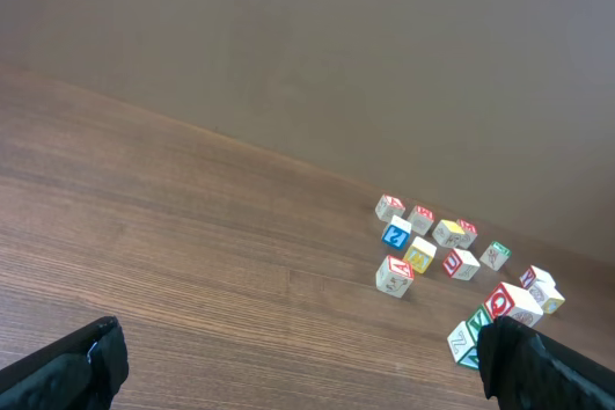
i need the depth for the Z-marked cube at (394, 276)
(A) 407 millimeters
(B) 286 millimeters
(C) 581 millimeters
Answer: A
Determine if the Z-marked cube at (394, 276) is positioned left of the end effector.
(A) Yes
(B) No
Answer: B
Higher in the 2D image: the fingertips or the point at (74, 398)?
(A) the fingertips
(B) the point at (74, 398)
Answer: A
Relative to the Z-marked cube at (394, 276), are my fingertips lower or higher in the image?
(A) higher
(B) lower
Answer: B
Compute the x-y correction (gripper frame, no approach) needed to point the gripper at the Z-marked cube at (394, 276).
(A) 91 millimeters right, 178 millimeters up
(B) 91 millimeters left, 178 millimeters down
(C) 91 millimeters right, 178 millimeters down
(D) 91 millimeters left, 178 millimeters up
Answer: C
